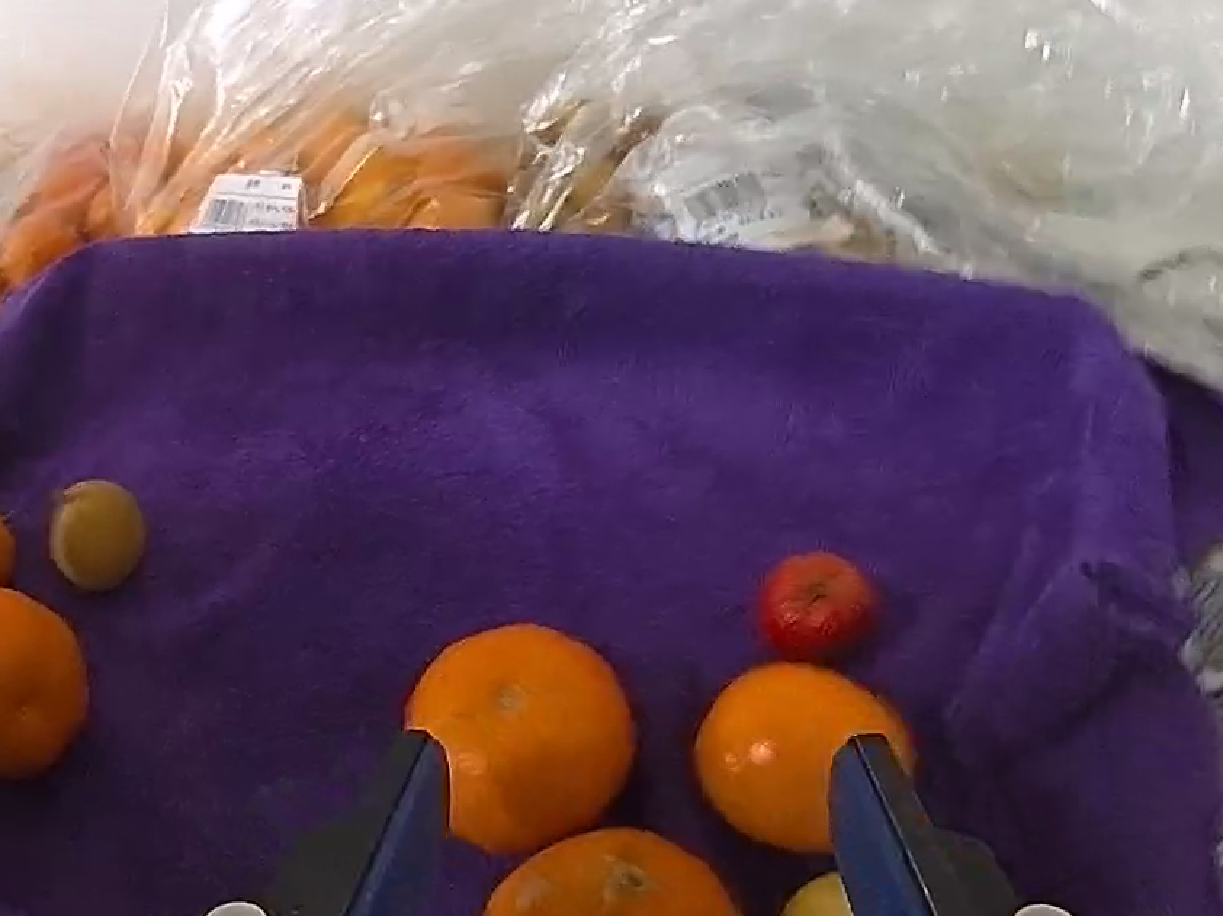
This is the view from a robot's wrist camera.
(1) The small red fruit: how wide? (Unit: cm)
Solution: 2.2 centimeters
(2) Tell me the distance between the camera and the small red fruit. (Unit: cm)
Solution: 16.6 centimeters
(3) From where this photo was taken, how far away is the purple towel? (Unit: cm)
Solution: 22.8 centimeters
